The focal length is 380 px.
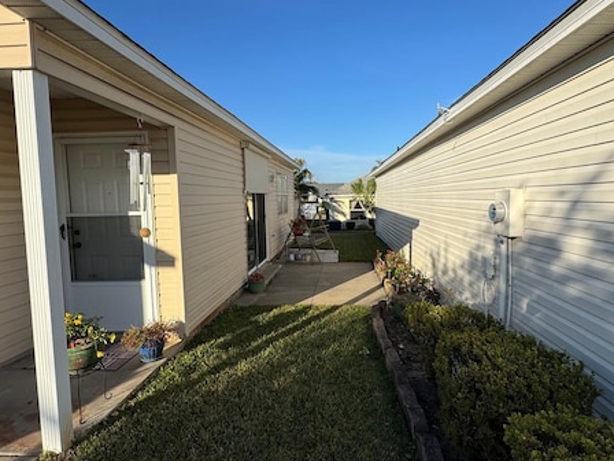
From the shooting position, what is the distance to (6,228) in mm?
4185

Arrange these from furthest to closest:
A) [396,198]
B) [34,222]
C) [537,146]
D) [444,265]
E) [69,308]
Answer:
[396,198] → [444,265] → [69,308] → [537,146] → [34,222]

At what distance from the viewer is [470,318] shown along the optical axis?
3457mm

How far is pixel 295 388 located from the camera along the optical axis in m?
3.49

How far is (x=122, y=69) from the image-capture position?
11.2ft

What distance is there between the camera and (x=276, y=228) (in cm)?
1188

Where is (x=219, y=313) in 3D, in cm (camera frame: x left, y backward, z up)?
(134, -603, -128)

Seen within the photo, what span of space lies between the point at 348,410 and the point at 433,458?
901mm

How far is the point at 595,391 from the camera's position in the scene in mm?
2235

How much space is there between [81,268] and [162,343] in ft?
5.15

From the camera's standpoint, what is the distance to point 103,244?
189 inches

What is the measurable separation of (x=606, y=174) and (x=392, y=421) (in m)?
2.30

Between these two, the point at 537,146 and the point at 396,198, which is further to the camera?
the point at 396,198

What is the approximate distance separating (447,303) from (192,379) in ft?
12.6

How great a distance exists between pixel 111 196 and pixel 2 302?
1525mm

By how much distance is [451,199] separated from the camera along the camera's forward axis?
590cm

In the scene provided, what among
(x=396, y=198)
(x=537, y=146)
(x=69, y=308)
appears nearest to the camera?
(x=537, y=146)

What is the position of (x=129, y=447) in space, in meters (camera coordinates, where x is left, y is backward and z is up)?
(1.24, -2.76, -1.52)

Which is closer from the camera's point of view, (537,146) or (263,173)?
(537,146)

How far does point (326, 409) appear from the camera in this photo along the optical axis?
10.3ft

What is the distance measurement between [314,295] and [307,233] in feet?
22.8

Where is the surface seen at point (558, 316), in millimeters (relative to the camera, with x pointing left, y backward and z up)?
(-1970, -2939, -668)

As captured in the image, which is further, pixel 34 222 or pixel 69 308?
pixel 69 308
